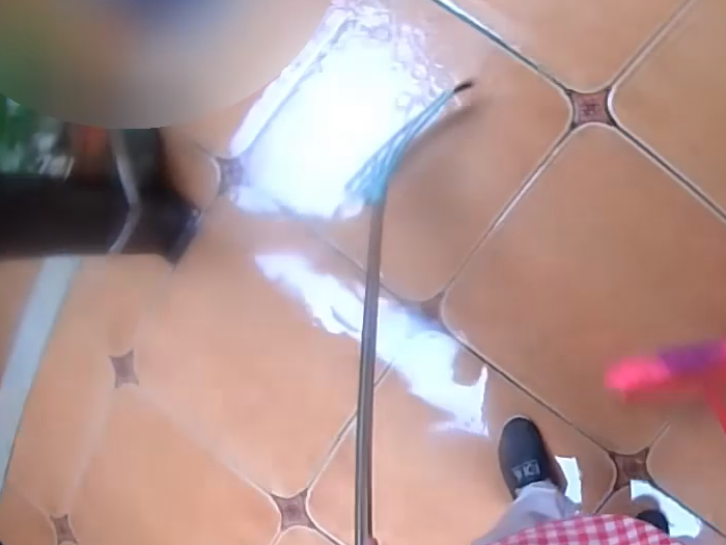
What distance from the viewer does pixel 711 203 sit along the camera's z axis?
1.053 m

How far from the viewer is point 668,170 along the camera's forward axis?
3.524ft

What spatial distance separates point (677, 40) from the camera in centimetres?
108.8

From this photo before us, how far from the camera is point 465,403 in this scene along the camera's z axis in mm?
1227

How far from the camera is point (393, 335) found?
133.2 centimetres

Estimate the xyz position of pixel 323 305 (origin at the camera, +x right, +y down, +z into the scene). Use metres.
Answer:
(-0.084, 0.067, 1.349)

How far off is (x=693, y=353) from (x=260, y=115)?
1.016 m

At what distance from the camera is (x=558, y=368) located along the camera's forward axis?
45.18 inches

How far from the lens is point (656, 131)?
44.02 inches

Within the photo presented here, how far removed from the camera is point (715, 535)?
105.8 centimetres

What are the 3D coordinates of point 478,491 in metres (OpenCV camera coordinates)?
(0.216, 0.426, 1.187)

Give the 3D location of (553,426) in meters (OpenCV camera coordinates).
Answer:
(0.357, 0.291, 1.145)

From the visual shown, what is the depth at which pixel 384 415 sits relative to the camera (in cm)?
126.8
